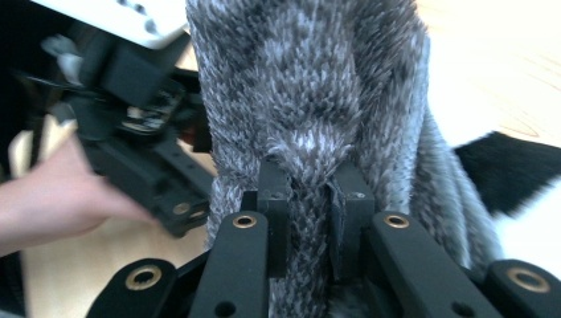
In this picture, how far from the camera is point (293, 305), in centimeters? 8.7 cm
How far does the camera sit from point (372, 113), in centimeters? 9.2 cm
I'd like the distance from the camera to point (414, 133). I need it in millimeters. 91 mm
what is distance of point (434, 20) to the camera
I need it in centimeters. 30.4 cm
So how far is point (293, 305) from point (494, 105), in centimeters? 24.9 cm
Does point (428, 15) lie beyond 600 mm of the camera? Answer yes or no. no
